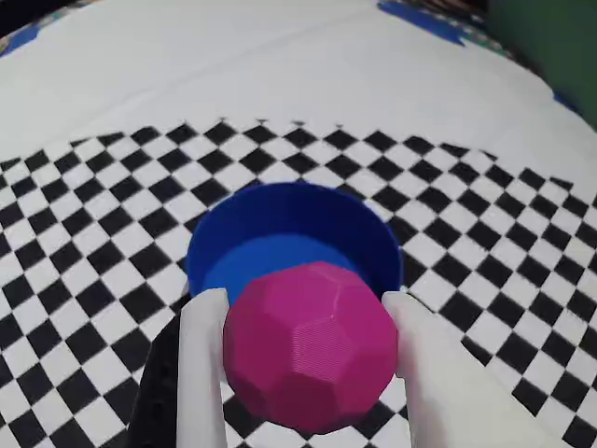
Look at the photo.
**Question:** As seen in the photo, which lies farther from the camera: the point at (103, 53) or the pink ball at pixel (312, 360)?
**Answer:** The point at (103, 53) is further.

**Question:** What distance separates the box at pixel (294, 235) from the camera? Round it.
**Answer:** 29 centimeters, roughly.

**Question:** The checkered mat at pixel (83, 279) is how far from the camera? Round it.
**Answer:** I'd estimate 25 centimeters.

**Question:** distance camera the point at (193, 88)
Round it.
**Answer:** The depth is 39 centimeters.

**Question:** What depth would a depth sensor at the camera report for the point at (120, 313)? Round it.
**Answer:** 24 centimeters.

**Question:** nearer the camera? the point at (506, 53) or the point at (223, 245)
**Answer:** Closer: the point at (223, 245)

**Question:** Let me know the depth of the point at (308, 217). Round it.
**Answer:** Looks like 28 centimeters.

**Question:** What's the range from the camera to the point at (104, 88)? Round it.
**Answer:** 38 centimeters, roughly.

